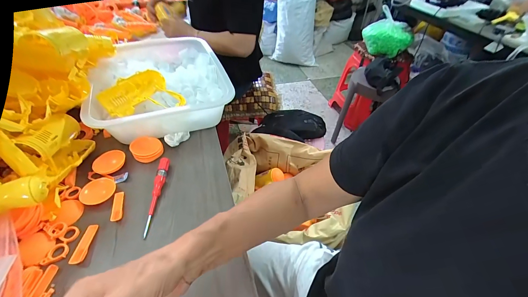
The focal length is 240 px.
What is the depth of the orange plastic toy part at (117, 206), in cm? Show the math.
Edge pixels: (121, 191), (115, 221)
Actual span across the line of sight ≈ 5.2 cm
Span in the image = √((121 − 115)² + (221 − 191)²) = 31 px
Depth = focal length × actual span / span in the image = 240 × 5.2 / 31 = 40.3 cm
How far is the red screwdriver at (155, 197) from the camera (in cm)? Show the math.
Edge pixels: (166, 157), (143, 239)
Actual span across the line of sight ≈ 15.2 cm
Span in the image = √((166 − 143)² + (239 − 157)²) = 85 px
Depth = focal length × actual span / span in the image = 240 × 15.2 / 85 = 42.9 cm
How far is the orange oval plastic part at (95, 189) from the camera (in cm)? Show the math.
Edge pixels: (81, 202), (114, 180)
Actual span across the line of sight ≈ 6.9 cm
Span in the image = √((114 − 81)² + (202 − 180)²) = 40 px
Depth = focal length × actual span / span in the image = 240 × 6.9 / 40 = 41.4 cm
